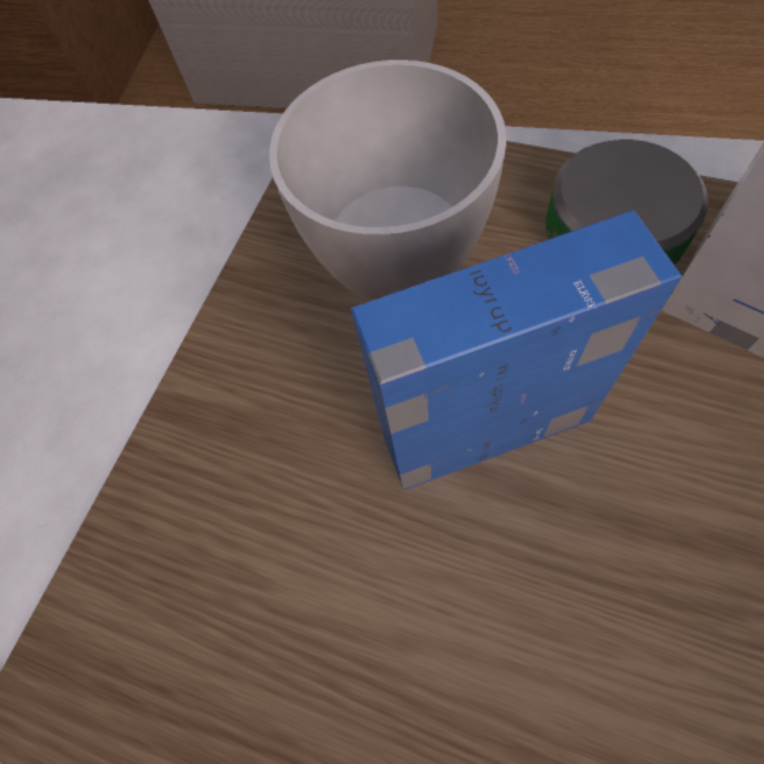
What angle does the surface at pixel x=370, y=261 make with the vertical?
6 degrees
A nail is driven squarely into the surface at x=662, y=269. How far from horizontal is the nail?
90 degrees
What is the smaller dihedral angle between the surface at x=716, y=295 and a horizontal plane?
90 degrees
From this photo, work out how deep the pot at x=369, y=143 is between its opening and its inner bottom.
8 centimeters
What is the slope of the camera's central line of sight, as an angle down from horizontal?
64 degrees
